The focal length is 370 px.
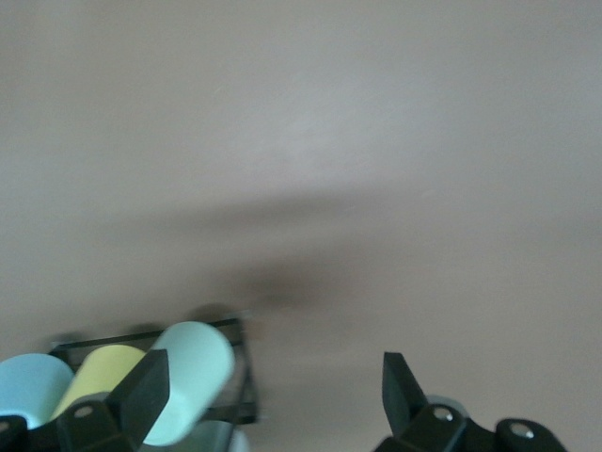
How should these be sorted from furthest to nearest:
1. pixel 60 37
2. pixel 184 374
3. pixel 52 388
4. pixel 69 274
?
pixel 69 274, pixel 60 37, pixel 52 388, pixel 184 374

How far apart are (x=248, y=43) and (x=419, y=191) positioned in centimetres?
23.9

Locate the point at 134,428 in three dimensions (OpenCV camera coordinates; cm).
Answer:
(-5.6, 6.7, 11.9)

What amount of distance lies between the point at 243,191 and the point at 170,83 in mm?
135

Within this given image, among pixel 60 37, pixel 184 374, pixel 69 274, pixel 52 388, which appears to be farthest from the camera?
pixel 69 274

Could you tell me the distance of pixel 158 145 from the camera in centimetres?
38.8

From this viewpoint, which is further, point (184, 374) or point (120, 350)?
point (120, 350)

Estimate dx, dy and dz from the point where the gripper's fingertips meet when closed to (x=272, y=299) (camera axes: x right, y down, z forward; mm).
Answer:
(-25, 23, 254)

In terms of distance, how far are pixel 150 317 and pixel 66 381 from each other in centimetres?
9.8

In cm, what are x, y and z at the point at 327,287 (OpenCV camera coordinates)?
(2.8, 6.9, 41.6)

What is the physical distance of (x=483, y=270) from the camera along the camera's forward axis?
416mm

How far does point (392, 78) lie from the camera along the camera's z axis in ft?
1.25

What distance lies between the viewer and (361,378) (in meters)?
0.43

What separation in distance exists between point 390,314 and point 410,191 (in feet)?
0.47

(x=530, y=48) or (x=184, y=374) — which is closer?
(x=184, y=374)

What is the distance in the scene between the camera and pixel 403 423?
11.7cm

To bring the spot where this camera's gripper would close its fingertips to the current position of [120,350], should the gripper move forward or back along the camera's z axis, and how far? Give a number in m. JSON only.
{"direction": "forward", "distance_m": 0.180}

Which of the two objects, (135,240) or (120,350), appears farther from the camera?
(135,240)

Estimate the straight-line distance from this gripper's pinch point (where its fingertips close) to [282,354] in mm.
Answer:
280

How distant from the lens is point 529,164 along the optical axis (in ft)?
1.30

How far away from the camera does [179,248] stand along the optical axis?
1.334ft

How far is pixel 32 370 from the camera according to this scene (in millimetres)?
340

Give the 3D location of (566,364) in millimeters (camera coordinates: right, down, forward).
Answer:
(318, 166, 436)

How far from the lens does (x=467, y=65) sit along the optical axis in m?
0.38

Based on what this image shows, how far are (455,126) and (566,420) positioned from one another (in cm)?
38.7

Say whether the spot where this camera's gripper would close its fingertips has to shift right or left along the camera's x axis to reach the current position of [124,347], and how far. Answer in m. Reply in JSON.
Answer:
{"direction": "left", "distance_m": 0.161}

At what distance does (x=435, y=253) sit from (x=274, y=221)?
185 mm
